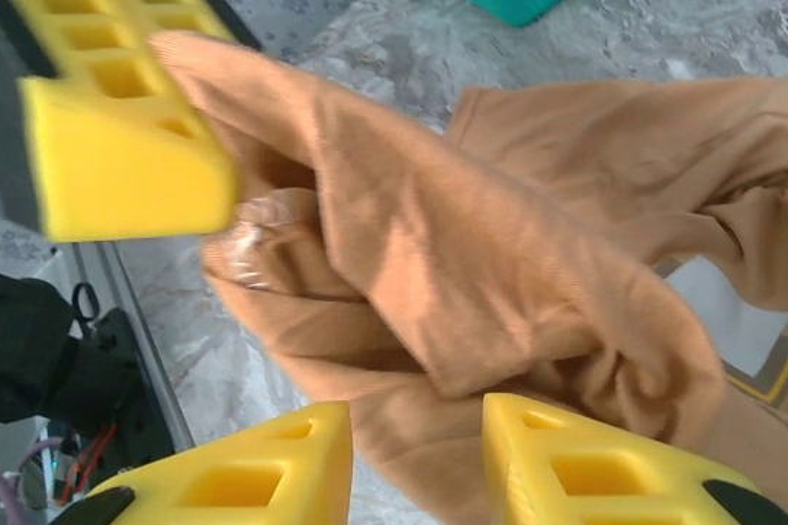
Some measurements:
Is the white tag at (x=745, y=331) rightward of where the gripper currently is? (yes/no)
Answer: Yes.
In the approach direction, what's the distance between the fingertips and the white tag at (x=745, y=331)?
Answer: 16 centimeters.
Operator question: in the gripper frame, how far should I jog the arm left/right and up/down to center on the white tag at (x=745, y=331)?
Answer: Right by 17 centimeters / down by 11 centimeters.
